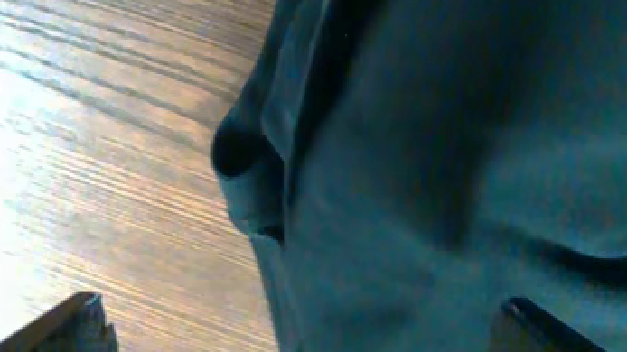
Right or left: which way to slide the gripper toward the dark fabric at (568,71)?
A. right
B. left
A
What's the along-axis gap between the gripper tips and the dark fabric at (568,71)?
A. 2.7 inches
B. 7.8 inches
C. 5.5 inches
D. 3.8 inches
A
